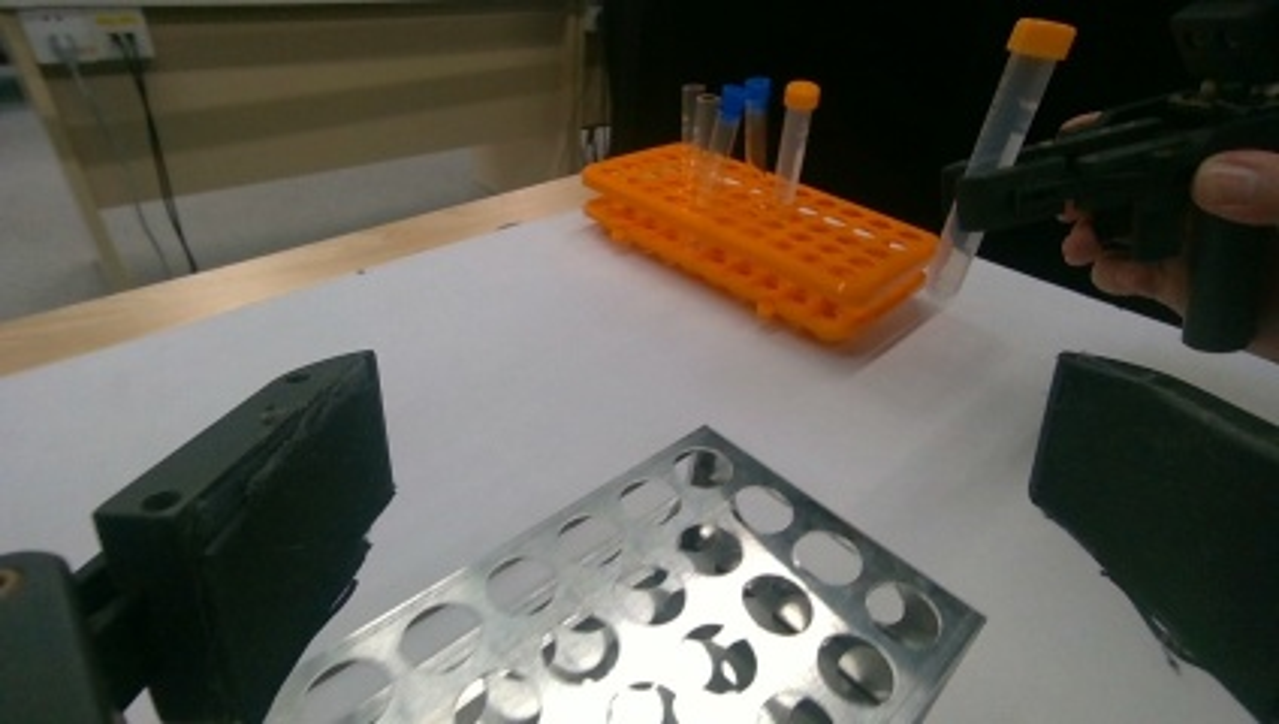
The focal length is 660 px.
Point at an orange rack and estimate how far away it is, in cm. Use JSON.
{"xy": [815, 257], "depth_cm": 40.6}
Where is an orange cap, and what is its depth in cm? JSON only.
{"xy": [1042, 37], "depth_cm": 24.0}
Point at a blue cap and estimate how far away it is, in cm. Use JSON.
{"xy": [752, 92], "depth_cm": 43.3}
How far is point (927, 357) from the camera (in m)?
0.410
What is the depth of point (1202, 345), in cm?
29.7
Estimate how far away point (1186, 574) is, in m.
0.072
